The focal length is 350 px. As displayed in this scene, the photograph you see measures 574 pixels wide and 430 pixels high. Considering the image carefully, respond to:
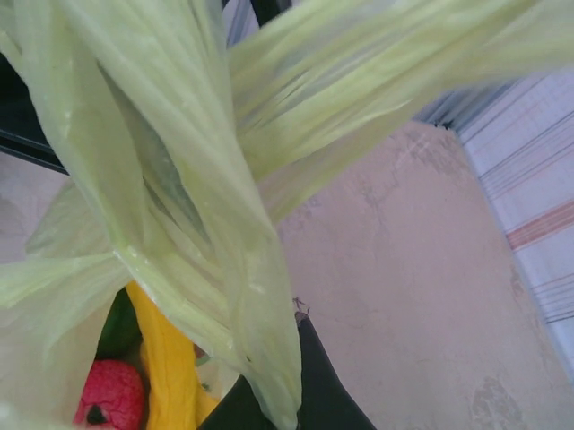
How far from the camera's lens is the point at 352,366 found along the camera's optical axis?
371mm

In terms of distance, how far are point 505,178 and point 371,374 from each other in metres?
0.47

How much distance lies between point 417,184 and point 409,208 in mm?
60

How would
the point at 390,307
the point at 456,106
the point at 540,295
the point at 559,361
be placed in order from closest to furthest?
the point at 390,307 < the point at 559,361 < the point at 540,295 < the point at 456,106

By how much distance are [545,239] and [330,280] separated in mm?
399

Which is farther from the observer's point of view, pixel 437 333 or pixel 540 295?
pixel 540 295

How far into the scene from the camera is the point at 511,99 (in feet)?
2.13

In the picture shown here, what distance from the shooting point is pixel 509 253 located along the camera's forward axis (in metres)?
0.58

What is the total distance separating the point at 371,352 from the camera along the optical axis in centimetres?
38.8

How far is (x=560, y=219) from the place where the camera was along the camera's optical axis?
550mm

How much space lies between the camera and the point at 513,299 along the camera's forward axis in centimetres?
52.1

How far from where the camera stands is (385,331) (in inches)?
16.08

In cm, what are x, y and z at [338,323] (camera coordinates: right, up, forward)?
(5.9, -12.3, 39.1)

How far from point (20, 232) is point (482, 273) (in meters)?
0.58

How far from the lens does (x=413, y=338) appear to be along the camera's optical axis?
418 mm

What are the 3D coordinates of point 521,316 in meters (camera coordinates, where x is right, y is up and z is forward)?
(0.344, -0.151, 0.509)

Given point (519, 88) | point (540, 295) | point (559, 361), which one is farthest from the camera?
point (519, 88)

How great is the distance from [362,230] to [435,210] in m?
0.16

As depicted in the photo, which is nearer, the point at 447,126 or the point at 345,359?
the point at 345,359

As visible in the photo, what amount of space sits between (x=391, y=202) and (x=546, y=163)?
11.27 inches

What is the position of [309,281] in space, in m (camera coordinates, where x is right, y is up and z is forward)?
(0.029, -0.079, 0.404)

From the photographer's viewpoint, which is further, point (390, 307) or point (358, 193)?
point (358, 193)

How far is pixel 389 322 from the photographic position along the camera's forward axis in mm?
417
